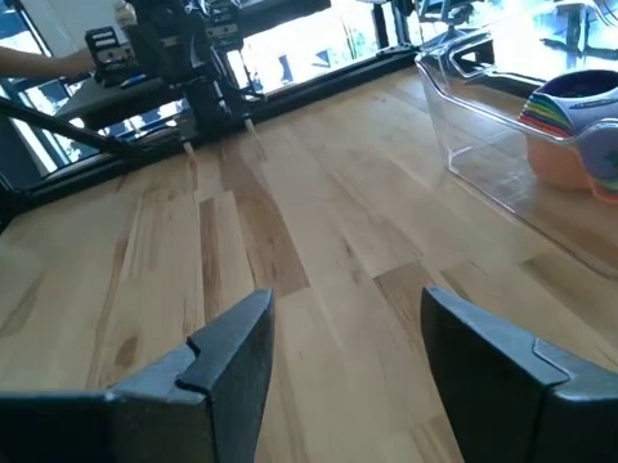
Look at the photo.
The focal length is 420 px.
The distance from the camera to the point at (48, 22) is 235.1 centimeters.
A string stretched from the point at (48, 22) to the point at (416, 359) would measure 289.5 centimeters.
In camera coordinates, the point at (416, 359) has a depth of 24.7 centimeters.
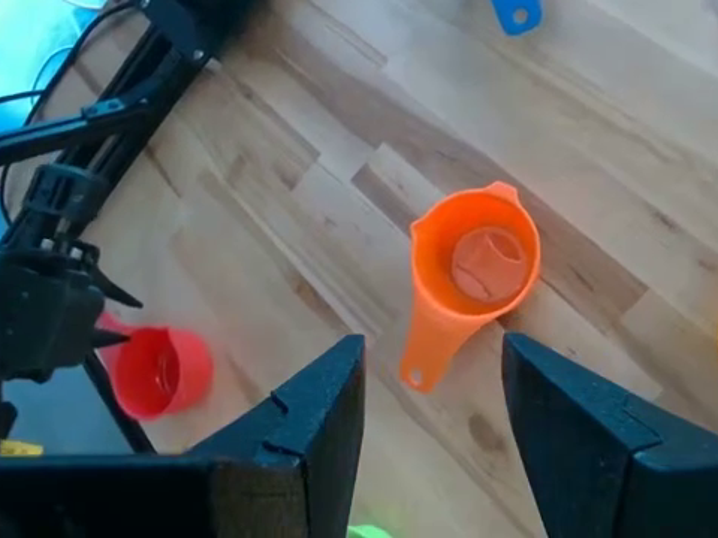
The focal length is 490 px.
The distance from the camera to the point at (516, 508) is 33.0 centimeters.
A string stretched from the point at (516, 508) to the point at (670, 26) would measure 35.7 centimeters.
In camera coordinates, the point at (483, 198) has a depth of 31.8 centimeters.
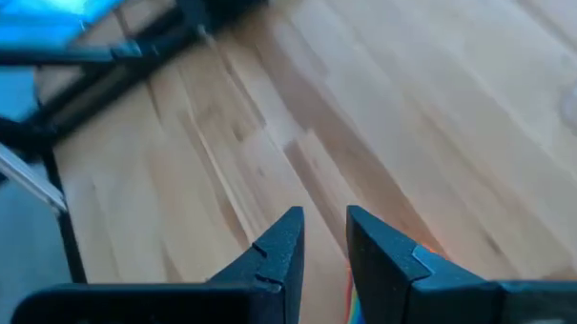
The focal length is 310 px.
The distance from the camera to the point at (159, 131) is 44.2 centimeters.
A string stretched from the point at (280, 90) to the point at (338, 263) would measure 22.3 centimeters.
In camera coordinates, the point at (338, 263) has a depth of 32.4 centimeters.
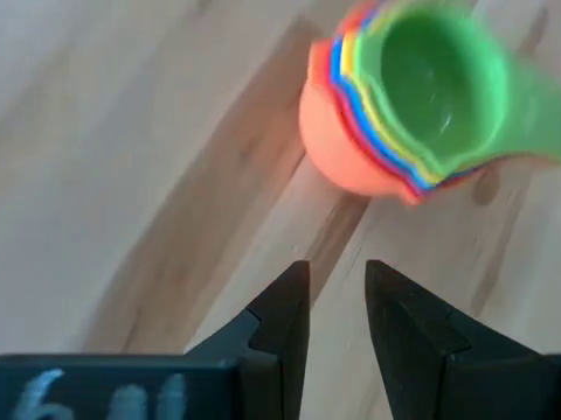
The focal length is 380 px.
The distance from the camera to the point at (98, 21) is 17.3 centimeters.
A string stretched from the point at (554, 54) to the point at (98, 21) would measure 29.2 centimeters.
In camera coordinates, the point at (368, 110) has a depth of 13.4 centimeters.
